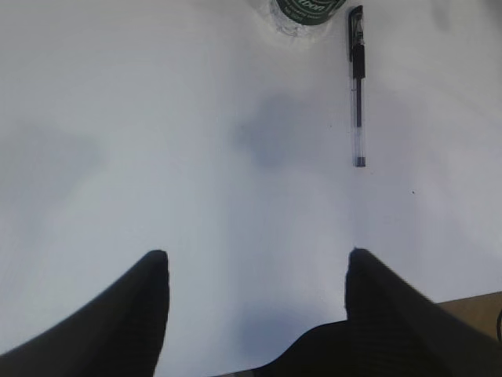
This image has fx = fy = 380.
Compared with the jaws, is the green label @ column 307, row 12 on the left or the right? right
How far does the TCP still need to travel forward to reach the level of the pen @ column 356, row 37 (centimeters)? 28.7 centimeters
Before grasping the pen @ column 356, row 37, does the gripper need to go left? no
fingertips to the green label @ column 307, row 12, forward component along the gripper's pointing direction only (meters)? 0.236 meters
